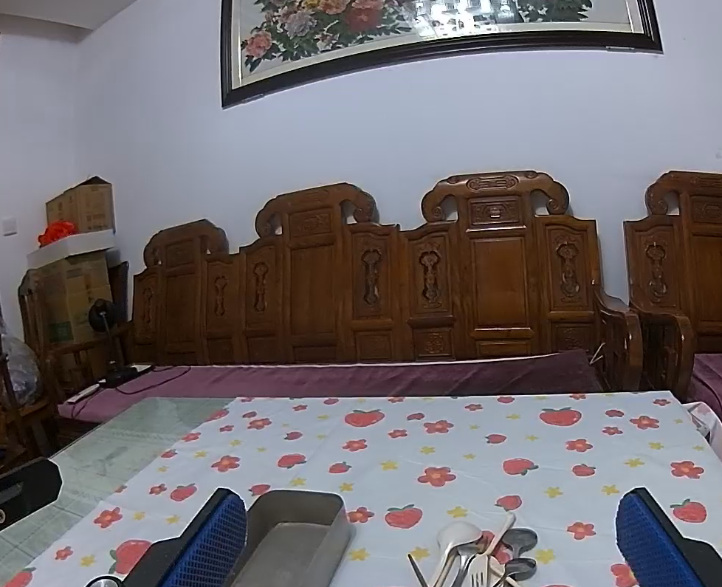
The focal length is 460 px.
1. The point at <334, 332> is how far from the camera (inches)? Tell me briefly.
The point at <334, 332> lies at roughly 67.7 inches from the camera.
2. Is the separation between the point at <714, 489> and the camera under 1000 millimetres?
yes
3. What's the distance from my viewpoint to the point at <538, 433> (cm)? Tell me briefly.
The range from the camera to the point at <538, 433> is 70.8 centimetres.
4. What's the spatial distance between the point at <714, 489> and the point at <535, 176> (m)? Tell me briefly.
Going straight from the point at <714, 489> to the point at <535, 176> covers 1.255 metres.
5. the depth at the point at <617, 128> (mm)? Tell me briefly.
The distance between the lens and the point at <617, 128> is 1371 millimetres.
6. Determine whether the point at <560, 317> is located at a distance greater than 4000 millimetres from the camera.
no
